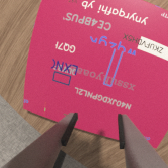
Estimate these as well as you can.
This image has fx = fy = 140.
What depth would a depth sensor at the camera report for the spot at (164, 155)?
about 20.8cm
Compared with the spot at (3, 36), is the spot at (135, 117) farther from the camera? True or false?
false
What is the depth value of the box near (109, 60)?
about 16.2cm
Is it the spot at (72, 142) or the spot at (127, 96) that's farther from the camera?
the spot at (72, 142)
